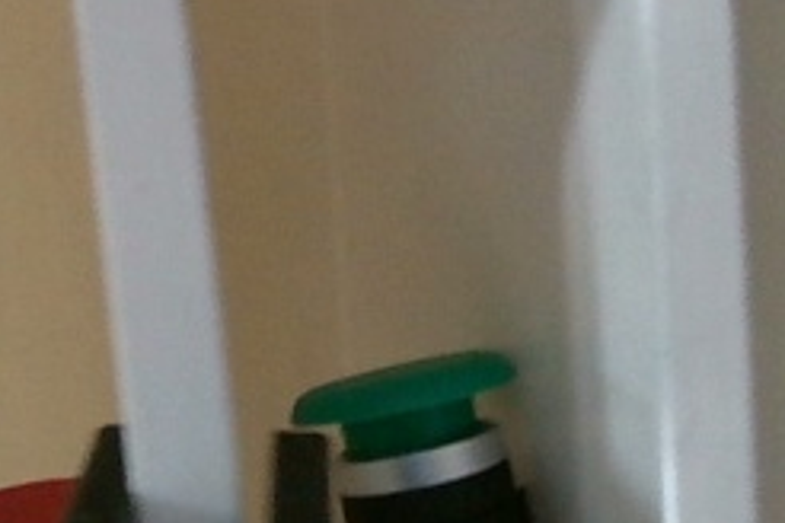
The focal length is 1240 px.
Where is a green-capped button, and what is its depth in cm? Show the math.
Pixel: (397, 409)
Endpoints: (396, 368), (417, 452)
Span in the image = √((417 - 396)² + (452 - 368)²) = 87 px
Physical span ≈ 1.4 cm
Distance from the camera = focal length × physical span / span in the image = 1240 × 1.4 / 87 = 20.0 cm
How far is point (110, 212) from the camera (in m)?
0.13
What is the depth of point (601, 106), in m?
0.16
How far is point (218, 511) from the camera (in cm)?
13.9
